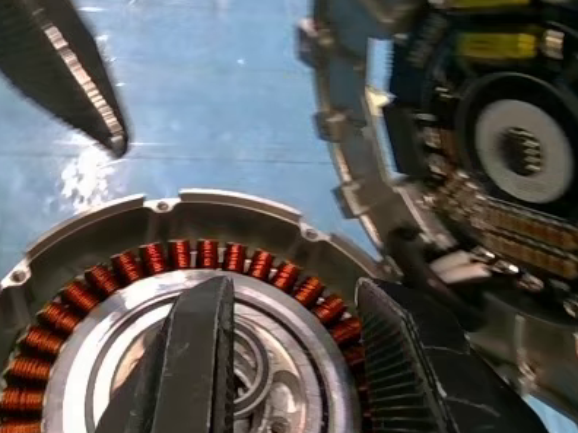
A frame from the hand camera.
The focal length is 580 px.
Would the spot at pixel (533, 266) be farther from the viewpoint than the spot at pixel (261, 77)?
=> No
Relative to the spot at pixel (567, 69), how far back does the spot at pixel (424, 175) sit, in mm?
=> 33 mm
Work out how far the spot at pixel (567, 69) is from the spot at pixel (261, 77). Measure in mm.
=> 149 mm
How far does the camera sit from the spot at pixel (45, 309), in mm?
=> 112 mm
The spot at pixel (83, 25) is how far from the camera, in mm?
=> 94 mm
